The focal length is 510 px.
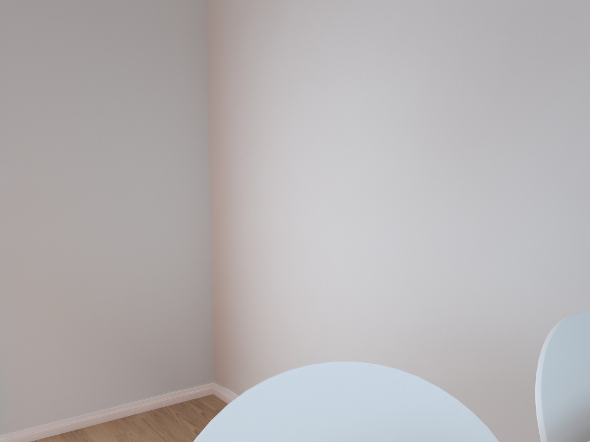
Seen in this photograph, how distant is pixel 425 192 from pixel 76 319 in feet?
5.70

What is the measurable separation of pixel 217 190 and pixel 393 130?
1.27 metres

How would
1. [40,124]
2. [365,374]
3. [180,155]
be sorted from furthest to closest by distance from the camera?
1. [180,155]
2. [40,124]
3. [365,374]

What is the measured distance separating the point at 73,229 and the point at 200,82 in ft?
3.36

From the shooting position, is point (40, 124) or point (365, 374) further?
point (40, 124)

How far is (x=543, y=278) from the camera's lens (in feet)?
4.27

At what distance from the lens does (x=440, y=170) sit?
1.55 metres

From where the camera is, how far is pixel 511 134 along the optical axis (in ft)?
4.45

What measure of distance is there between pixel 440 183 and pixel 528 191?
0.28m

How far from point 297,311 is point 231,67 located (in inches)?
49.7

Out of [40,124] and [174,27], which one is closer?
[40,124]

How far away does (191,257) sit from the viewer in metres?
2.75

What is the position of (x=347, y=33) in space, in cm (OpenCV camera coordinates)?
(25, -66, 186)

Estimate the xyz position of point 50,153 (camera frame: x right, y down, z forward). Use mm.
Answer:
(-1050, -282, 2344)

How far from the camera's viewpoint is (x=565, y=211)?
1249 millimetres

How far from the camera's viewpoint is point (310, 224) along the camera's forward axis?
2.08 m

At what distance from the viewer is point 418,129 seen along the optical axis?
1.61m

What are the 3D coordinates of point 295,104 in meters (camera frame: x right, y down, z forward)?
(0.07, -0.46, 2.14)

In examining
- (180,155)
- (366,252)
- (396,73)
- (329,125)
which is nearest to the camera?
(396,73)

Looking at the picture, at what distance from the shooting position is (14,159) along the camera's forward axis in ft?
7.42

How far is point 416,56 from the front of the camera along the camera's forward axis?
1.61 m

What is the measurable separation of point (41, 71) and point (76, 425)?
1.65 meters

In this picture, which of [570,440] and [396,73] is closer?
[570,440]
